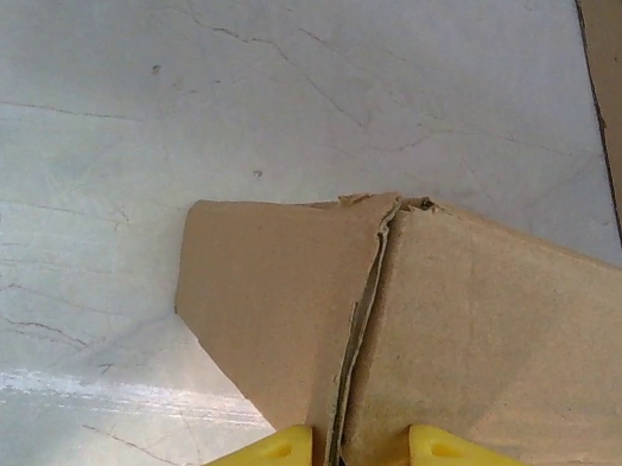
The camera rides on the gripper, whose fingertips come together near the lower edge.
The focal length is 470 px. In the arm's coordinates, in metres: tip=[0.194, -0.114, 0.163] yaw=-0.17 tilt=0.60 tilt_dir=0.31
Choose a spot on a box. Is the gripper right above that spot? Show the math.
Box: pixel (367, 317)
Going straight down, the gripper lands at: (360, 452)
Gap right in the picture ≈ 0.000 m
Gap up in the picture ≈ 0.029 m
Picture right, in the arm's axes = (cos(yaw), sin(yaw)) = (cos(-0.17), sin(-0.17)) = (0.986, -0.169)
Picture up, in the arm's axes = (-sin(yaw), cos(yaw)) = (0.169, 0.986)
Move = gap right * picture right + gap up * picture up = 0.000 * (0.986, -0.169) + 0.029 * (0.169, 0.986) = (0.005, 0.029) m
Goal = tip + move = (0.194, -0.114) + (0.005, 0.029) = (0.199, -0.085) m
Length of the move = sqrt(0.005^2 + 0.029^2) = 0.029 m
Lined up (within 0.02 m)? 0.029 >= 0.02, so no
